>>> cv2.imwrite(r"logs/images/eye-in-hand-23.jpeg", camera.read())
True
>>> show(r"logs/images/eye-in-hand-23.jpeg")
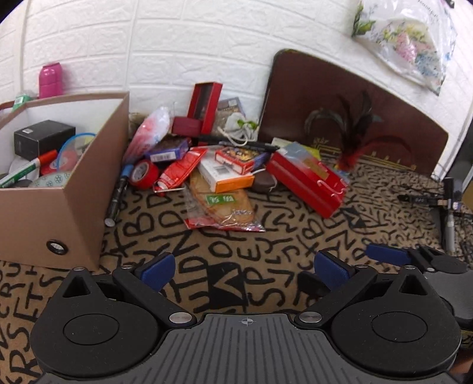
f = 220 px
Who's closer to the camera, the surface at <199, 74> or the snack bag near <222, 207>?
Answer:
It's the snack bag near <222, 207>.
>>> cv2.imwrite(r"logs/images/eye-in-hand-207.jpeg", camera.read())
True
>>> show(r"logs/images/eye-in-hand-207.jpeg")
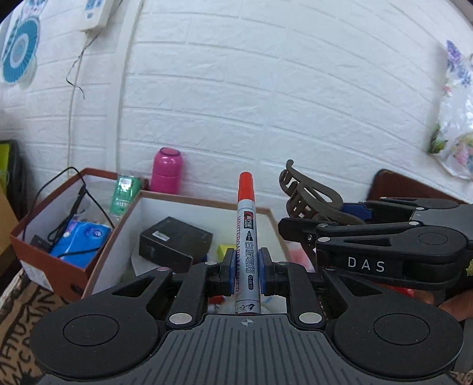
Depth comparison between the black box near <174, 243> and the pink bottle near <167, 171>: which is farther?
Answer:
I'd go with the pink bottle.
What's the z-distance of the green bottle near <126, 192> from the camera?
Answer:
I'd estimate 39.6 centimeters.
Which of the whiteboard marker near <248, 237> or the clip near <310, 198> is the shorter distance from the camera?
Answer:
The whiteboard marker is nearer the lens.
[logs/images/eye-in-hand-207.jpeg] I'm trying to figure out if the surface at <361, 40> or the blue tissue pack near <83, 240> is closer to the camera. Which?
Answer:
Closer: the blue tissue pack near <83, 240>
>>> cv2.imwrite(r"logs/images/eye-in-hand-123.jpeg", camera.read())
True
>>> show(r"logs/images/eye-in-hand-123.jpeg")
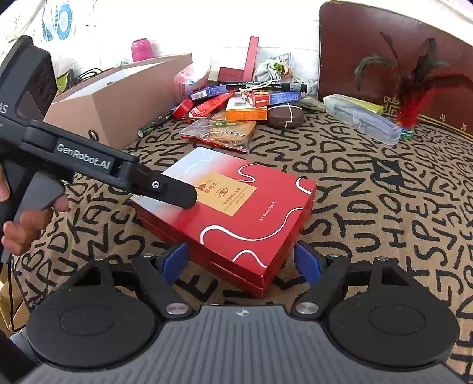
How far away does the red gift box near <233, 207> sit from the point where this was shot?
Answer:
15.2 centimeters or so.
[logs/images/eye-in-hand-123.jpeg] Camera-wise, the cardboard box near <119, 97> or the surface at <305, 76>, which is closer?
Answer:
Going with the cardboard box near <119, 97>.
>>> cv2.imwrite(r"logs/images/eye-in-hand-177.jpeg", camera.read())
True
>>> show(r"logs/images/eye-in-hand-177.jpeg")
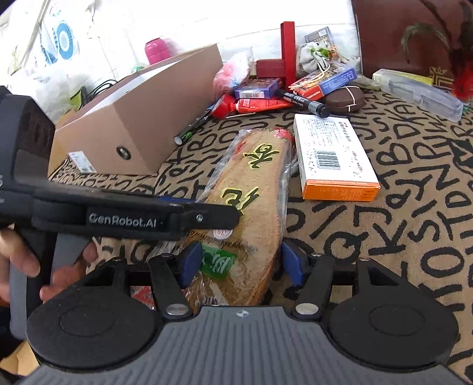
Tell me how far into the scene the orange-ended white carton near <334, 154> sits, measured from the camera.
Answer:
18.8 centimeters from the camera.
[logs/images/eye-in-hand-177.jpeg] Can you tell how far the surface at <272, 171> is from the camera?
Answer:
I'd say 18.3 centimeters.
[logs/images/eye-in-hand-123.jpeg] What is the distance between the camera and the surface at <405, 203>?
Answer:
Roughly 20.6 centimeters from the viewpoint.
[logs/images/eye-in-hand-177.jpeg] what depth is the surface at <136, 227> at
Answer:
Around 9.9 centimeters.
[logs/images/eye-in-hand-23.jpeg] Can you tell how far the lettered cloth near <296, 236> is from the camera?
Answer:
Its depth is about 31.8 centimeters.
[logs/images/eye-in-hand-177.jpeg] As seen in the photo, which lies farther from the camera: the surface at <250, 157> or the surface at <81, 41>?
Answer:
The surface at <81, 41> lies farther out.
